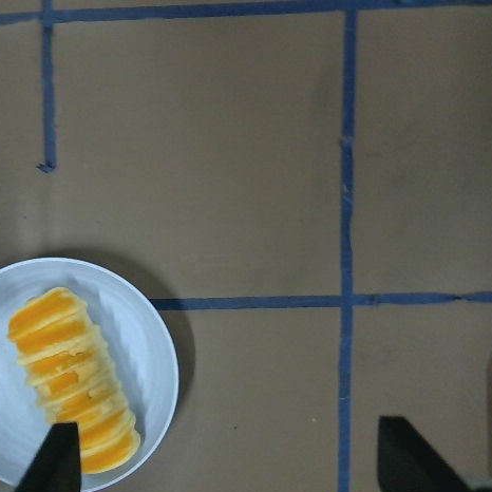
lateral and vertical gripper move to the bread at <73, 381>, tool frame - Left: 102 mm and down: 65 mm.
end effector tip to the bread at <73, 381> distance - 244 mm.
